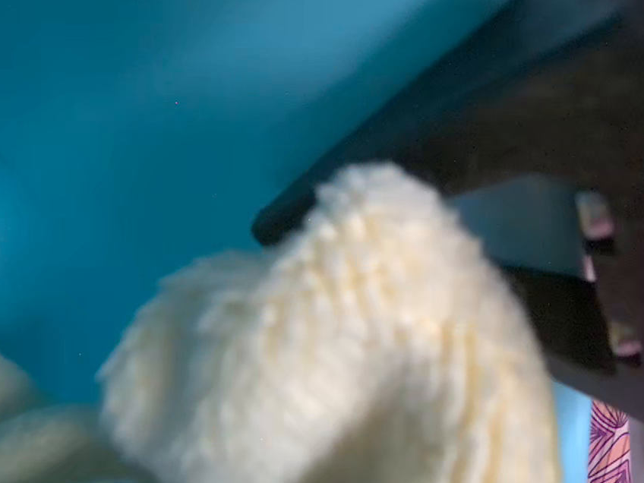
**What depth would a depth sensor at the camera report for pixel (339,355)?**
5.5 centimeters

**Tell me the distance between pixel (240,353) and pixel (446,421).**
2.3 centimeters

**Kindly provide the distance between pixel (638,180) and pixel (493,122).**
1.7 centimeters

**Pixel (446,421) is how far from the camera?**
5.0 centimeters

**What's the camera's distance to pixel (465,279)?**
5.7 centimeters

